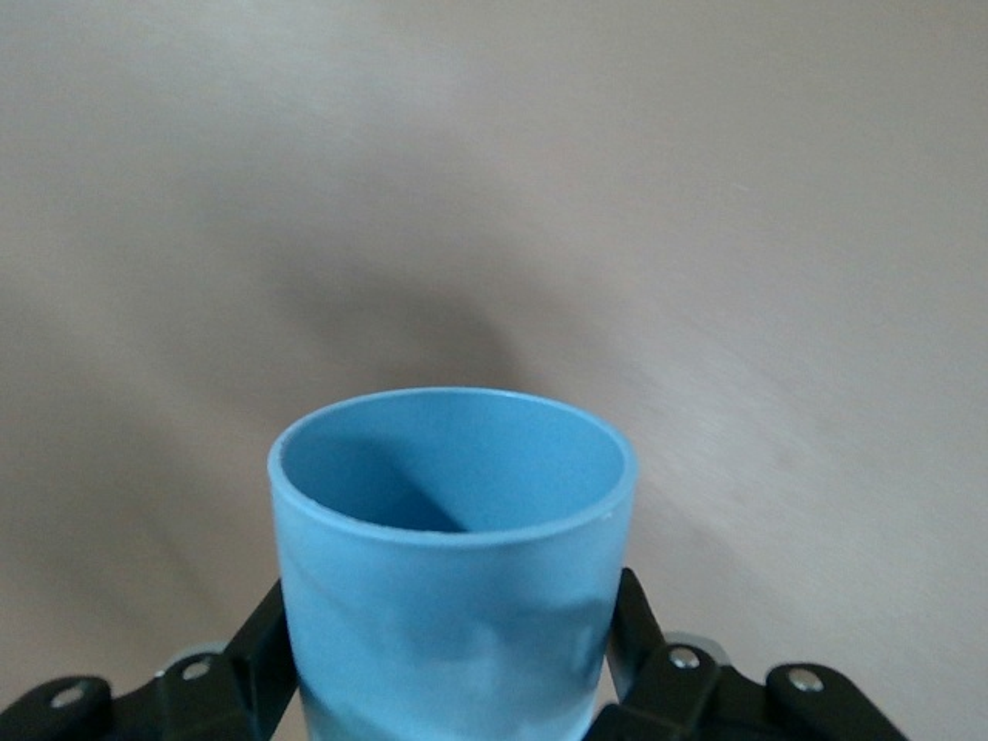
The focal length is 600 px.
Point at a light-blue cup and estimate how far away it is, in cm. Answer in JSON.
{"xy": [451, 521], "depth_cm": 16.9}
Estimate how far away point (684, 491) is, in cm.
24.1
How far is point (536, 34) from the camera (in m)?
0.237
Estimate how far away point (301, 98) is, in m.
0.251
